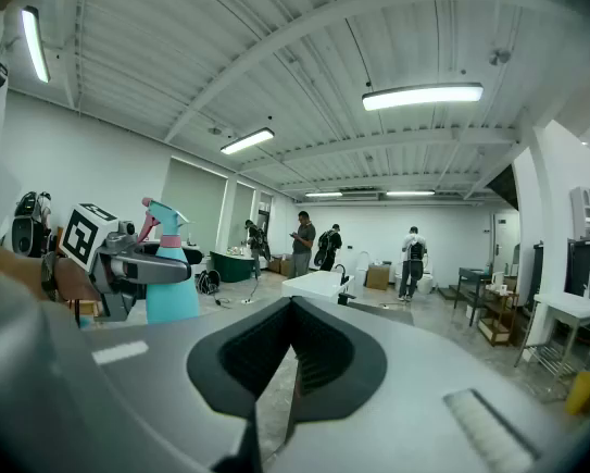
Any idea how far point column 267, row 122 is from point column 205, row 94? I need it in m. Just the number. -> 1.05
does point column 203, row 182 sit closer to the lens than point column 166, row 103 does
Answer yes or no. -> No.
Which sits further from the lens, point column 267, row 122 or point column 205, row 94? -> point column 267, row 122
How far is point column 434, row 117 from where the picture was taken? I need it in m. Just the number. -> 1.47
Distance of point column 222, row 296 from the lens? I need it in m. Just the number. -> 2.85
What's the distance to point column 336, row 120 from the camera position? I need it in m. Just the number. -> 1.99
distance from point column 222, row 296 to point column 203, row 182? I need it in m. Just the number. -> 2.74
